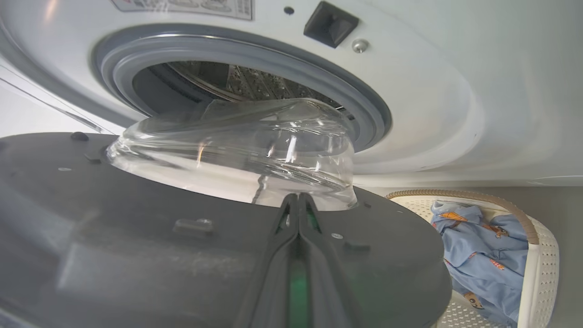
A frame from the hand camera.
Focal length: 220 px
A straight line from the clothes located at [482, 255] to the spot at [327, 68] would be 39.8cm long.
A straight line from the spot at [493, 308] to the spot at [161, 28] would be 54.8cm long.
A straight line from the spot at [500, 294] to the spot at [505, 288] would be 1.4cm long.
